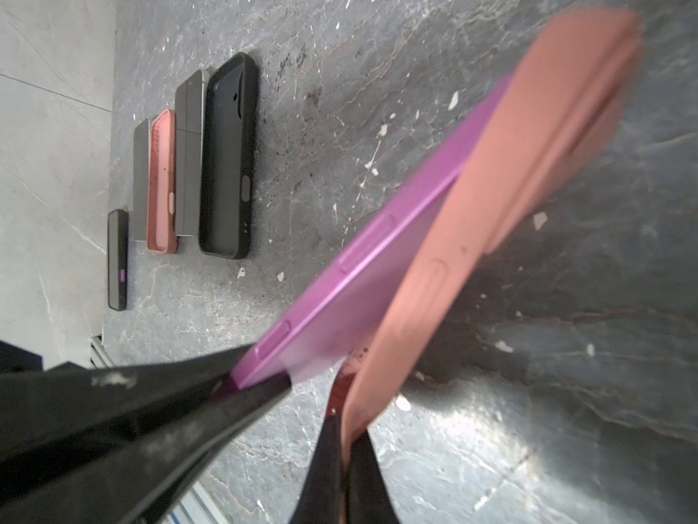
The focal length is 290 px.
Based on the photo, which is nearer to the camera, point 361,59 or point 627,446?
point 627,446

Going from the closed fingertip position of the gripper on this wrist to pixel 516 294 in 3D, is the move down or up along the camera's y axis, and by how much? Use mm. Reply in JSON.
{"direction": "up", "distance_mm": 39}

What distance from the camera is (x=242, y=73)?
23.4 cm

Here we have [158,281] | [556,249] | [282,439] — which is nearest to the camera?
[556,249]

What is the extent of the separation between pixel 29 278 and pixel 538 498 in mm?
792

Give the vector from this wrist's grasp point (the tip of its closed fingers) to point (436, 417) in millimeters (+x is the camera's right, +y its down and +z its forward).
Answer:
(43, 16, 40)

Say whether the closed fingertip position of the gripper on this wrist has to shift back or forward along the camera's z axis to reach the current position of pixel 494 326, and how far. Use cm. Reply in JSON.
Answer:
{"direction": "forward", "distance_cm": 2.6}

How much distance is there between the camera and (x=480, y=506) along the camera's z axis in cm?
12.2

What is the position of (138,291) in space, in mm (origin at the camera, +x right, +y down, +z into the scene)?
(-302, 39, 414)

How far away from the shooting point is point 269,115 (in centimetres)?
22.0

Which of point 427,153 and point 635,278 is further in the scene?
point 427,153

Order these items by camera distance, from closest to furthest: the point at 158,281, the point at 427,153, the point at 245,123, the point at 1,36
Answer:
the point at 427,153 → the point at 245,123 → the point at 158,281 → the point at 1,36

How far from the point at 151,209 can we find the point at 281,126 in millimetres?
253

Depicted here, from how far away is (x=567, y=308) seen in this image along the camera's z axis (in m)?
0.105

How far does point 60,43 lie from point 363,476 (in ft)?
2.726

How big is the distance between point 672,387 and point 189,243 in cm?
34.7

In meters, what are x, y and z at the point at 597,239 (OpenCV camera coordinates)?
(0.084, -0.007, 0.101)

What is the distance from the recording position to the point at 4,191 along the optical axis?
50.1 centimetres

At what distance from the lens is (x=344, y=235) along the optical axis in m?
0.171

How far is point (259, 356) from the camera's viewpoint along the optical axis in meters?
0.092

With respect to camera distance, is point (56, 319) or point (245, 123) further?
point (56, 319)

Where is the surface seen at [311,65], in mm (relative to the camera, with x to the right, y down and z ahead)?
(-25, -120, 191)

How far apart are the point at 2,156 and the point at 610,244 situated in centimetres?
80.9

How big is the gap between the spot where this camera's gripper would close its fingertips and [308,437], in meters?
0.110

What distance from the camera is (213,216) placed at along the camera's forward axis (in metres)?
0.268

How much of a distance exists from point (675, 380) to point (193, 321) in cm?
33.1

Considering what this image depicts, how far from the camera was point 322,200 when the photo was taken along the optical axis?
183 mm
